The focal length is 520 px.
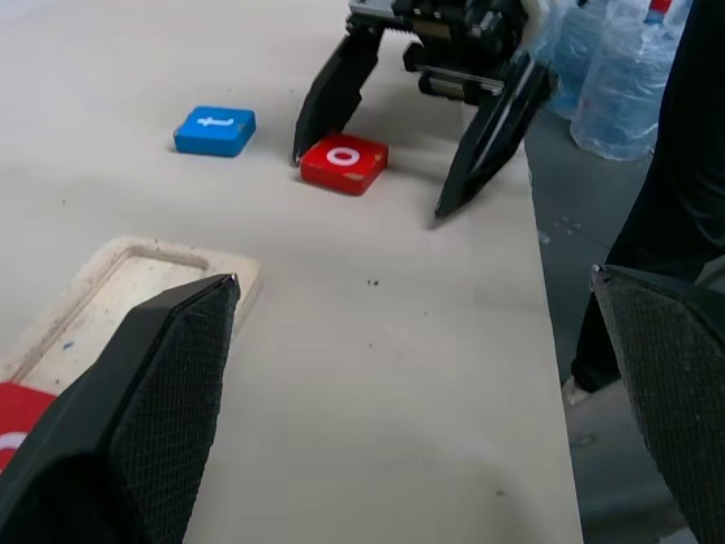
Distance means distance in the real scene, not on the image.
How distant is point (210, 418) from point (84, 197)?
17.1cm

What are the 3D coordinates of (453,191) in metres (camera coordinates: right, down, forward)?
(0.037, -0.033, 0.205)

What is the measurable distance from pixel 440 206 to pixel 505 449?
0.336 feet

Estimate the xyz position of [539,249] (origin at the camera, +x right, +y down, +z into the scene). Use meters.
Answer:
(0.071, -0.009, 0.203)

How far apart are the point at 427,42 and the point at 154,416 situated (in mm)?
214

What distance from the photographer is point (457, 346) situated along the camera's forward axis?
16.6 cm

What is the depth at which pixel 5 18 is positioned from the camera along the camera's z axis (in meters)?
0.367

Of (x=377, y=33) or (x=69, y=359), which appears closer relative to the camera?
(x=69, y=359)

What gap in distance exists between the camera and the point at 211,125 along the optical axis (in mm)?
249

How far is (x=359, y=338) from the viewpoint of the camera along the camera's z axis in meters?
0.167

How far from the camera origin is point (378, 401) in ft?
0.491

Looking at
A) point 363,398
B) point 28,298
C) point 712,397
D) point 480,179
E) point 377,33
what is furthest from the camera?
point 377,33

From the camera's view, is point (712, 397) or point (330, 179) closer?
point (712, 397)

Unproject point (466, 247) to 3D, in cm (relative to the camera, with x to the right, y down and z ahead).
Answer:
(4.1, -1.0, 20.2)

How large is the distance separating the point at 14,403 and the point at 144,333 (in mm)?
95

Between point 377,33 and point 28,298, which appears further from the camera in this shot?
point 377,33

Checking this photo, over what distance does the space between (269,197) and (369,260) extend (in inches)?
2.29

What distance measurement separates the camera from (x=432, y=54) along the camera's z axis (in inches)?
9.40

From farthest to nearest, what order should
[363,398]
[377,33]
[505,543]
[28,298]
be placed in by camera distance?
[377,33] → [28,298] → [363,398] → [505,543]

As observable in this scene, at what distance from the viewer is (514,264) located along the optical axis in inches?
7.70

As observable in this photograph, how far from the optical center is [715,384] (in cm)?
6.8

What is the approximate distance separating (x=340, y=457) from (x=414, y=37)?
1.032 ft

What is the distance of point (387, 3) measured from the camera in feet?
0.746
